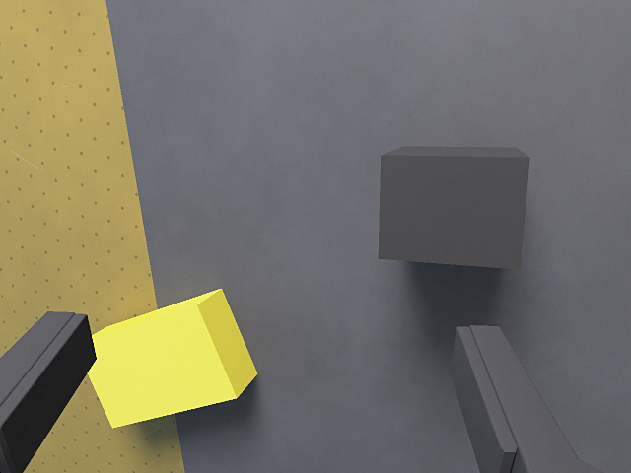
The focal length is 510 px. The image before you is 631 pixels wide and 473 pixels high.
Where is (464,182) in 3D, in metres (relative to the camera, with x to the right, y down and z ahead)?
(0.054, -0.019, 0.183)

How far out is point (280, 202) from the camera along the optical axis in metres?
0.275

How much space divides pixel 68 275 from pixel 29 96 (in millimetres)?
115

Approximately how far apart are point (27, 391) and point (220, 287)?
22.4 centimetres

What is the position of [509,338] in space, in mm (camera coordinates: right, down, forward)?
(97, 51, 254)

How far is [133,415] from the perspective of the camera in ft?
0.990

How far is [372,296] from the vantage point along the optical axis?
271mm

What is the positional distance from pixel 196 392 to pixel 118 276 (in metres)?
0.093

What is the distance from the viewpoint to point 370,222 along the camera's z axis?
0.861ft

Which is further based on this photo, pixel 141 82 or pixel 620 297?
pixel 141 82

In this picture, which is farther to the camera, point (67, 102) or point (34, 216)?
point (34, 216)

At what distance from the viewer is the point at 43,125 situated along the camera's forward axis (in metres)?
0.313

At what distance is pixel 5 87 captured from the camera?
31.6cm

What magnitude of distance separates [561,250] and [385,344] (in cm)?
10.0

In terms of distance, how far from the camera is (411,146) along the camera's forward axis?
247mm

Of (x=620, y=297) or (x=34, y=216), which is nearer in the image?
(x=620, y=297)

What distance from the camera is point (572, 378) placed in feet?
0.818
